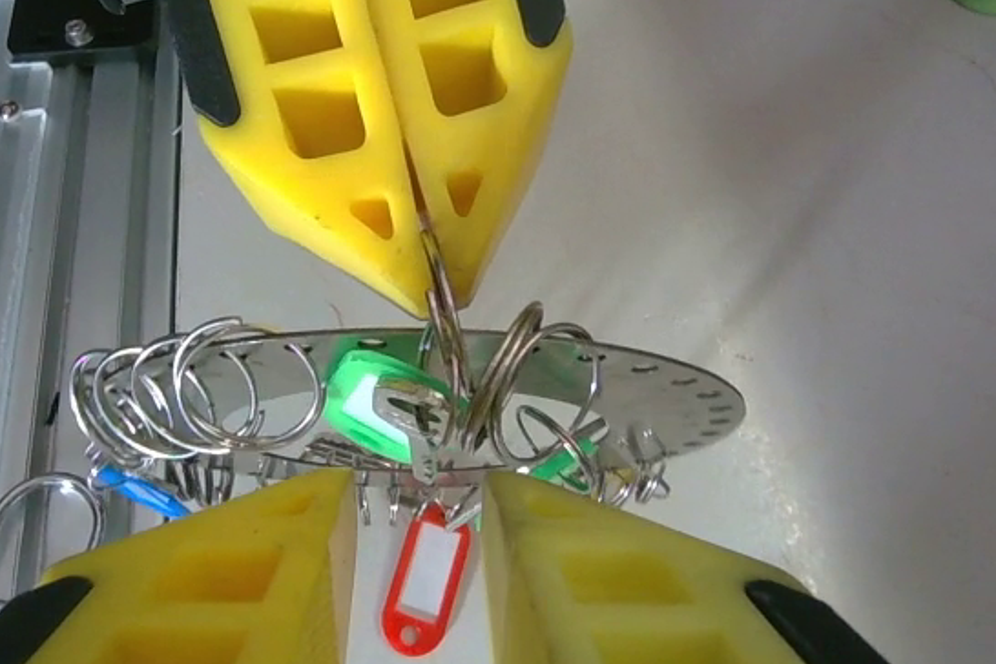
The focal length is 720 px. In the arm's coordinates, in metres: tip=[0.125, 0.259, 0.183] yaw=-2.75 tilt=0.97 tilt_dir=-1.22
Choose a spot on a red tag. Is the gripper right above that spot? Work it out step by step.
Red tag: pixel (422, 595)
Spot straight below the gripper: (389, 586)
Offset right in the image ≈ 0.011 m
Offset up in the image ≈ -0.002 m
Image right, in the arm's axes = (cos(yaw), sin(yaw)) = (cos(-2.75), sin(-2.75)) = (-0.924, -0.382)
Image up, in the arm's axes = (-sin(yaw), cos(yaw)) = (0.382, -0.924)
Move = offset right * image right + offset up * image up = 0.011 * (-0.924, -0.382) + (-0.002) * (0.382, -0.924) = (-0.011, -0.002) m
Target = tip + move = (0.125, 0.259) + (-0.011, -0.002) = (0.114, 0.257) m
Length of the move = sqrt((-0.011)^2 + (-0.002)^2) = 0.011 m
Lined up (within 0.02 m)? 0.011 < 0.02, so yes
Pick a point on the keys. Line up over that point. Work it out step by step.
Keys: pixel (378, 398)
Spot straight below the gripper: (389, 586)
Offset right in the image ≈ -0.006 m
Offset up in the image ≈ 0.017 m
Image right, in the arm's axes = (cos(yaw), sin(yaw)) = (cos(-2.75), sin(-2.75)) = (-0.924, -0.382)
Image up, in the arm's axes = (-sin(yaw), cos(yaw)) = (0.382, -0.924)
Move = offset right * image right + offset up * image up = -0.006 * (-0.924, -0.382) + 0.017 * (0.382, -0.924) = (0.012, -0.013) m
Target = tip + move = (0.125, 0.259) + (0.012, -0.013) = (0.137, 0.246) m
Length of the move = sqrt(0.012^2 + (-0.013)^2) = 0.018 m
Lined up before the move (within 0.02 m)? 0.018 < 0.02, so yes
